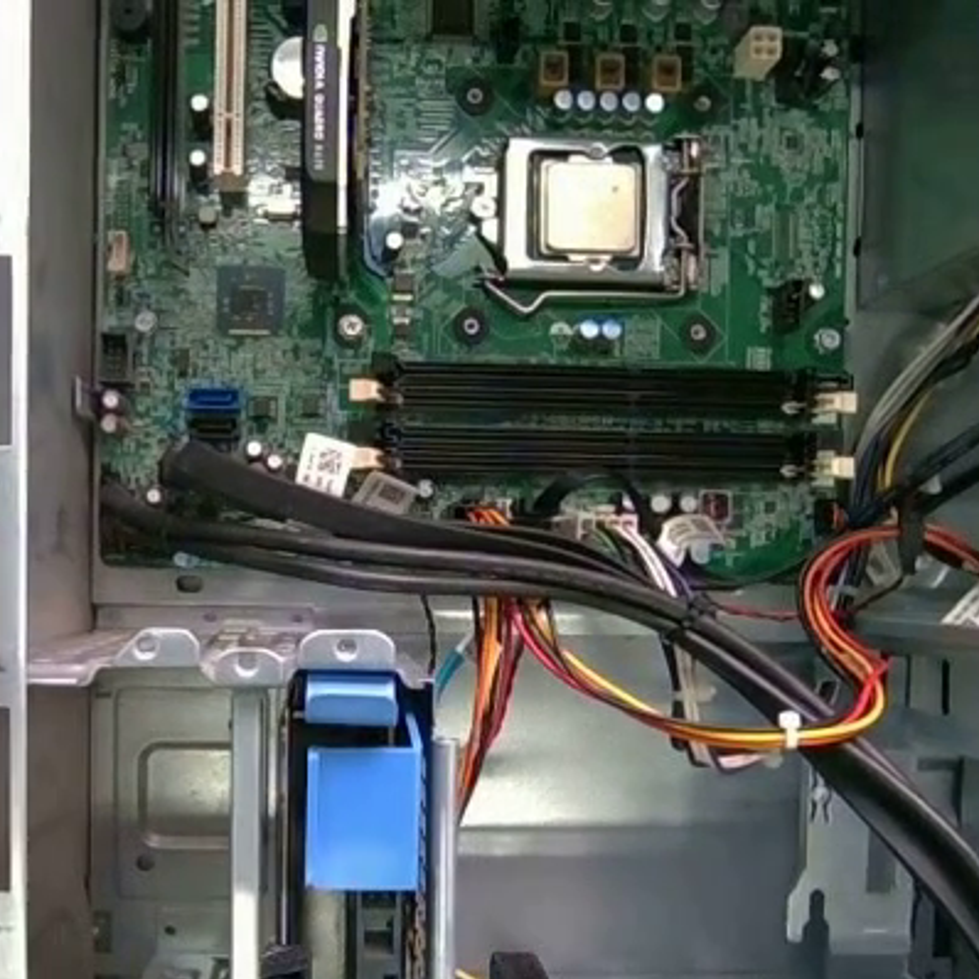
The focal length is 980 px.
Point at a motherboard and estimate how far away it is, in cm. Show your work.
Location: (441, 257)
Edges: (99, 289), (844, 289)
Span in pixels = 844 - 99 = 745 px
Actual span ≈ 24.5 cm
Depth = focal length * actual span / span in pixels = 980 * 24.5 / 745 = 32.2 cm
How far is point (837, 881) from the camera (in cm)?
28.2
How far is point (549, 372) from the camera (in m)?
0.313
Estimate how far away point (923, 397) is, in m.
0.313
